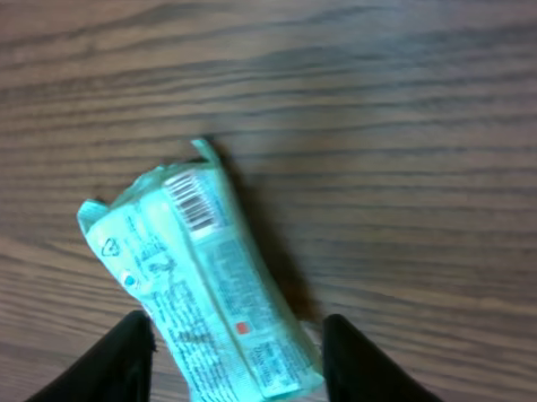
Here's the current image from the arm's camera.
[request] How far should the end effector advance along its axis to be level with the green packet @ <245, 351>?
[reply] 1.4 inches.
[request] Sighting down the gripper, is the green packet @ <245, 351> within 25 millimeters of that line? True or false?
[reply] False.
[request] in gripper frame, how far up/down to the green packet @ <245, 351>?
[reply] 1.8 inches down.
